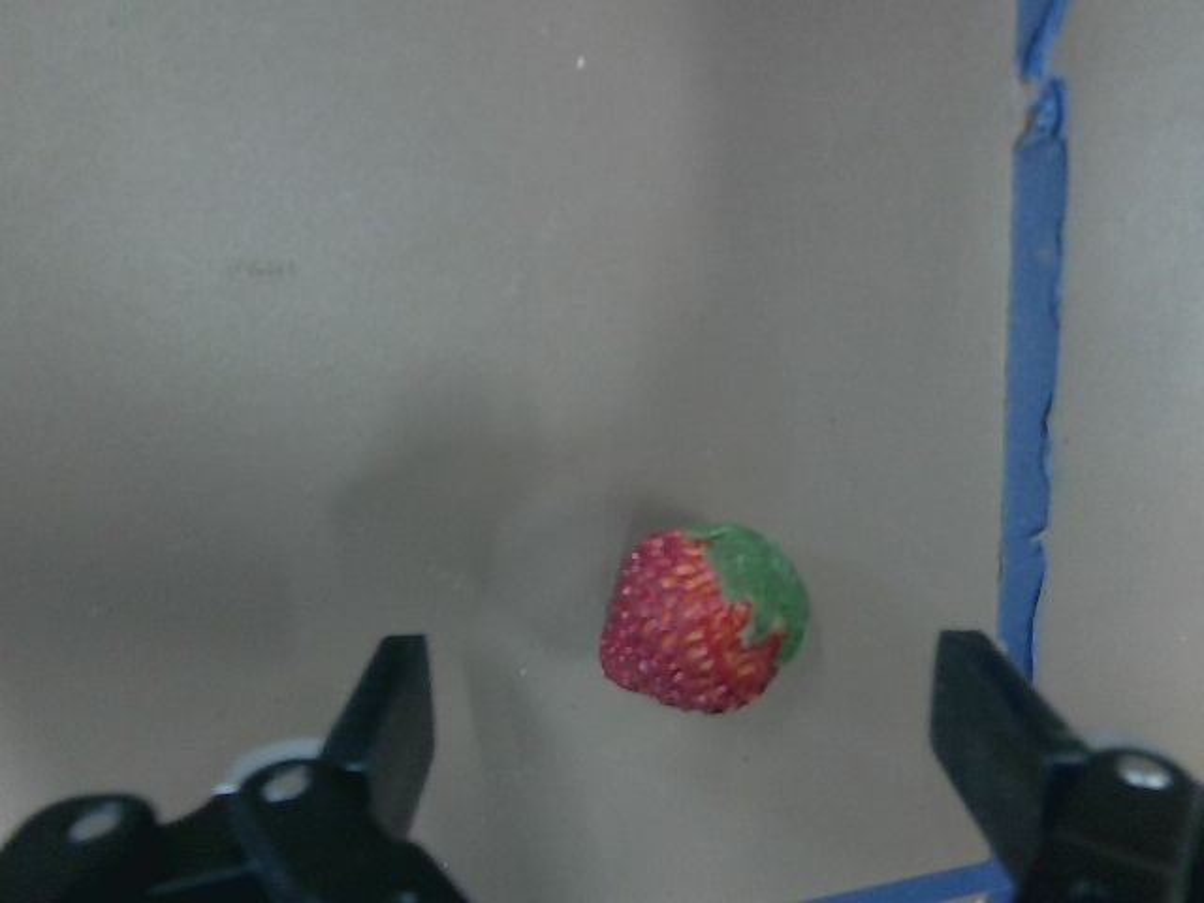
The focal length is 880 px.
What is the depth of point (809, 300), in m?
0.151
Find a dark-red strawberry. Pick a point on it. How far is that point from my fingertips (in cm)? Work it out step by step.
Where the fingertips would meet: pixel (680, 662), depth ≈ 15.9 cm
Dark-red strawberry: pixel (708, 606), depth ≈ 14.2 cm
Forward = object depth − fingertip depth = 14.2 − 15.9 = -1.7 cm
Right of the fingertips ≈ 0.3 cm
Down from the fingertips ≈ -1.3 cm
Total distance = √(forward² + right² + down²) = √((-1.7)² + 0.3² + (-1.3)²) = 2.2 cm
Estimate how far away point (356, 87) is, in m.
0.130
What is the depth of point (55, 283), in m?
0.135
